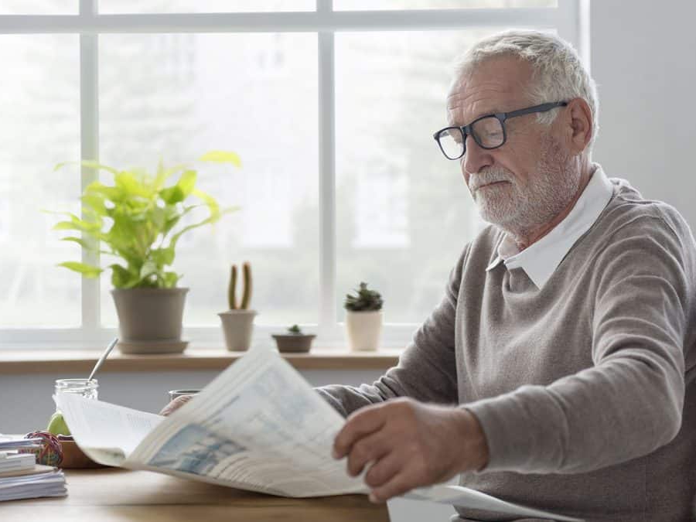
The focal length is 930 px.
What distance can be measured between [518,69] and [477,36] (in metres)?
1.44

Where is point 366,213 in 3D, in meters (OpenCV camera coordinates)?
(0.06, -0.15, 2.89)

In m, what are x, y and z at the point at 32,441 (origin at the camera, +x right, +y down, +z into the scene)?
(-0.41, 0.24, 1.20)

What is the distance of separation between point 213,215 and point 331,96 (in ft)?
1.70

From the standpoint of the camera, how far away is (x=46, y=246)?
2856 millimetres

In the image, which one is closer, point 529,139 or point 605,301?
point 605,301

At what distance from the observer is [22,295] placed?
112 inches

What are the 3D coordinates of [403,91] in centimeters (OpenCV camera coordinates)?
(17, -52, 289)

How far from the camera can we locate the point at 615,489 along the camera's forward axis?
1373 millimetres

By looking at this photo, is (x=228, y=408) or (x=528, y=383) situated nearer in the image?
(x=228, y=408)

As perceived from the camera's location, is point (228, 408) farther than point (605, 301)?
No

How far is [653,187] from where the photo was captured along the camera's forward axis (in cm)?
264

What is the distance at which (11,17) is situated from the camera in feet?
9.12

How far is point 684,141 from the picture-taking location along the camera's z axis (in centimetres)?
264

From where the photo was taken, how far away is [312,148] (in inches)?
114

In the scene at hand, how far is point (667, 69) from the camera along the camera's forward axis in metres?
2.63

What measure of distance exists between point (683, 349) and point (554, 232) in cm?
33

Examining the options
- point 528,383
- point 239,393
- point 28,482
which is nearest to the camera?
point 239,393

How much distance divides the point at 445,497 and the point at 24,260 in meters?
2.20

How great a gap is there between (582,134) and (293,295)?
1.45 m

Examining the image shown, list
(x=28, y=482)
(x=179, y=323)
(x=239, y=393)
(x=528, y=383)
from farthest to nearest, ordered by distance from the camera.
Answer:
(x=179, y=323)
(x=528, y=383)
(x=28, y=482)
(x=239, y=393)

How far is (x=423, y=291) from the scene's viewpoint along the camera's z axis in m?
2.90

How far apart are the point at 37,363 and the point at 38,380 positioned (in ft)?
0.26
